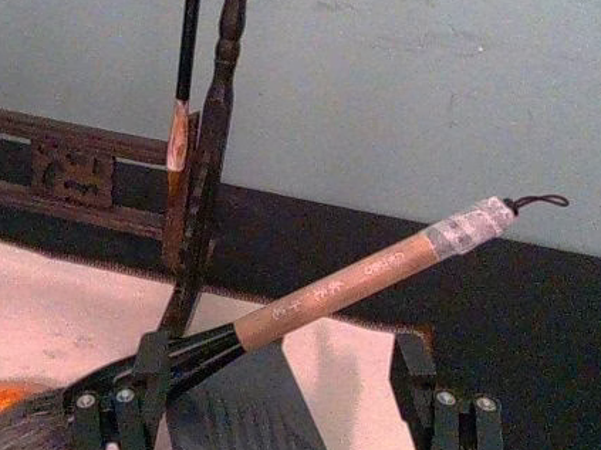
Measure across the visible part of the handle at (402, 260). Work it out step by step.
Physical size ≈ 11.2 cm
Edge pixels: (240, 339), (510, 209)
Apparent size = √((510 - 240)² + (339 - 209)²) = 300 px
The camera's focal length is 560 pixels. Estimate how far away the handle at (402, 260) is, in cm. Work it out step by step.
Distance from the camera = focal length · physical size / apparent size = 560 · 11.2 / 300 = 20.9 cm
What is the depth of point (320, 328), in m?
0.342
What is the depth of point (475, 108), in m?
0.444
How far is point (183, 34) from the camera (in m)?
0.260
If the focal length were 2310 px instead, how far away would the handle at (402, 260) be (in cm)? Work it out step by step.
Distance from the camera = focal length · physical size / apparent size = 2310 · 11.2 / 300 = 86.2 cm
